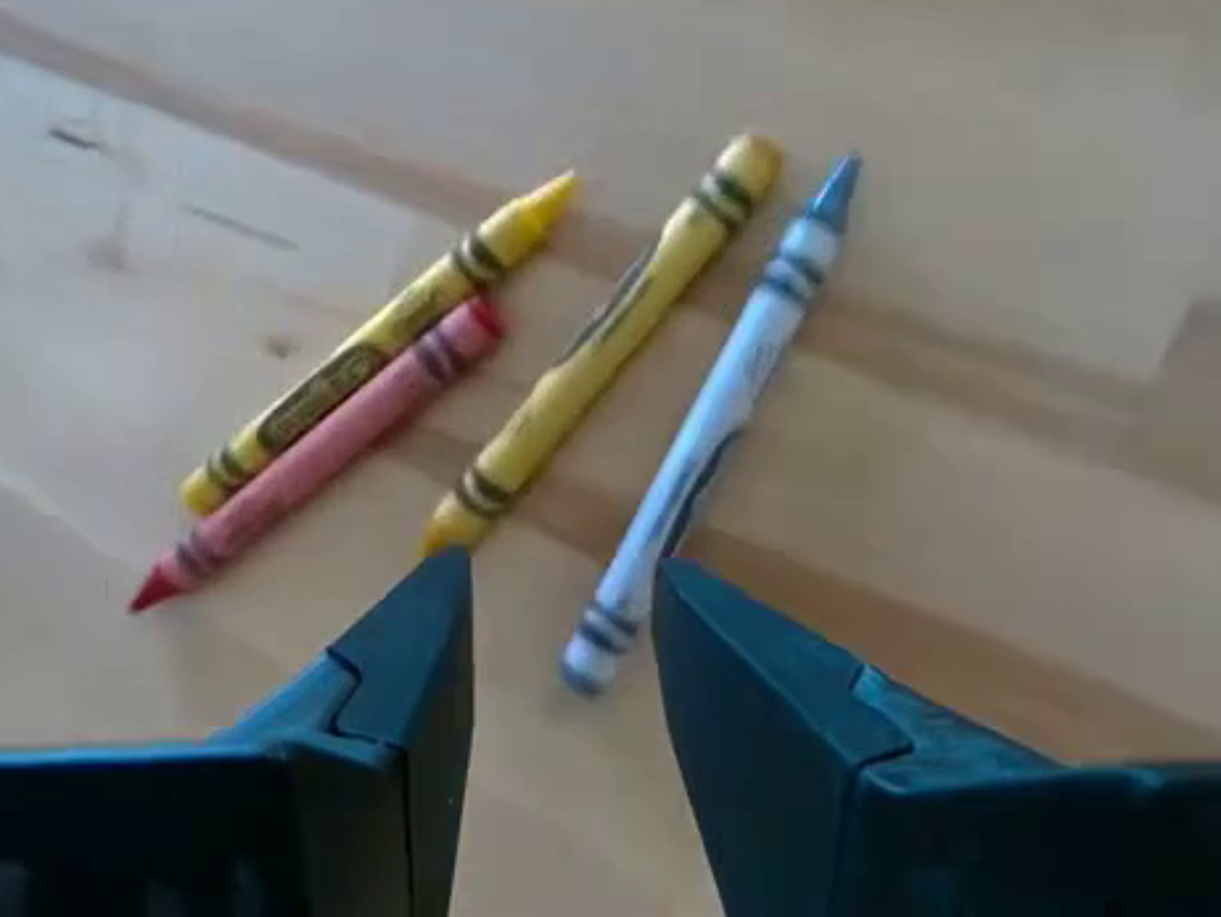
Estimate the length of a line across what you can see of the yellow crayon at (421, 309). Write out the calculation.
Real size ~ 9.3 cm
Opposite edges: (190, 506), (575, 180)
Size in the image = sqrt((575 - 190)**2 + (506 - 180)**2) = 504 px
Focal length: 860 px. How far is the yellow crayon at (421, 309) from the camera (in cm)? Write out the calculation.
Distance = focal length * real size / size in the image = 860 * 9.3 / 504 = 15.9 cm
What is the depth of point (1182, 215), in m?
0.12
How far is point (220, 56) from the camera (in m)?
0.17
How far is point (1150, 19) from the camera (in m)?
0.12
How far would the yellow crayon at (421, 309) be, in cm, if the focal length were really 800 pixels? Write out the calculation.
Distance = focal length * real size / size in the image = 800 * 9.3 / 504 = 14.8 cm
